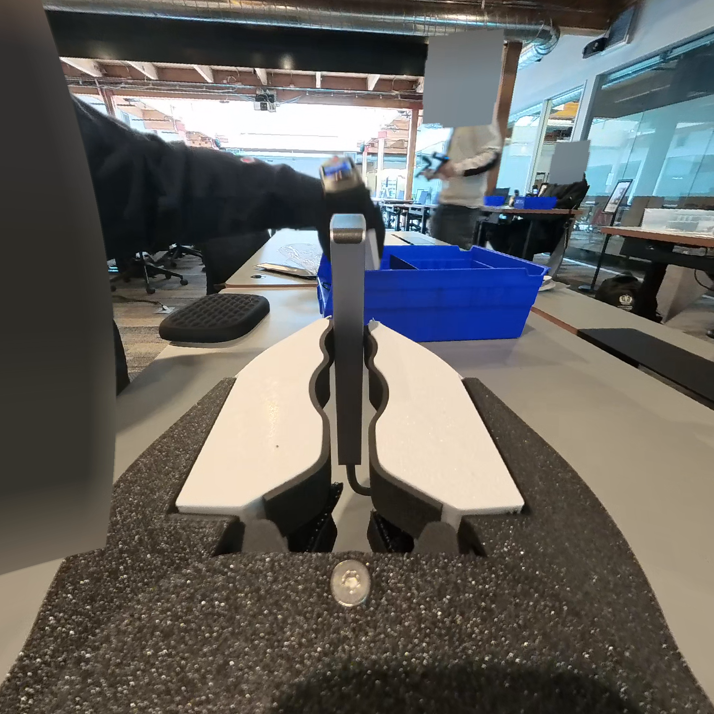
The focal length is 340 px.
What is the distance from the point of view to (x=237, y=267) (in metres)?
1.25

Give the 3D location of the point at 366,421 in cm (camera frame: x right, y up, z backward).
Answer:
(0.7, -5.7, -30.4)

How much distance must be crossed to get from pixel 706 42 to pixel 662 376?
5.38 metres

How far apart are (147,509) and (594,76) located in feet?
22.26

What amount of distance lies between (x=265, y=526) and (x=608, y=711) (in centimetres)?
4.9

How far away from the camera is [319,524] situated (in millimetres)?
208

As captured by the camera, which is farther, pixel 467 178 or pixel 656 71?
pixel 656 71

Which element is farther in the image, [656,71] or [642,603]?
[656,71]

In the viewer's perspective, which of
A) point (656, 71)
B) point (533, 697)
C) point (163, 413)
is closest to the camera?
point (533, 697)

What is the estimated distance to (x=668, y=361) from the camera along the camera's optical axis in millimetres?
434

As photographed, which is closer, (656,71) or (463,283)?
(463,283)

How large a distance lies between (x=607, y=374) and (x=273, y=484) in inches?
17.72

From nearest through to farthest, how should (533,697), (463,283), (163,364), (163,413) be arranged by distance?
(533,697) < (163,413) < (163,364) < (463,283)

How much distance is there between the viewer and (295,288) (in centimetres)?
71.2

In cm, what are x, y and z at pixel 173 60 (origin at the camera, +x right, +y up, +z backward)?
(-232.5, 374.3, -411.9)

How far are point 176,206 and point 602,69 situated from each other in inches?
256.60

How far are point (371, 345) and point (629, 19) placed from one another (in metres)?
6.56

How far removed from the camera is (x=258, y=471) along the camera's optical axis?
6.9 cm

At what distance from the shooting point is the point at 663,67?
150.37 inches

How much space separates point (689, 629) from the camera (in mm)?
167

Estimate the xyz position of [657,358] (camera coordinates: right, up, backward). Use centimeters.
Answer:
(38.1, -0.1, -44.1)

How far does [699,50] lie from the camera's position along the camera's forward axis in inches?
136.57

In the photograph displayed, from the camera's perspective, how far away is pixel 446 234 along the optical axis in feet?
8.89
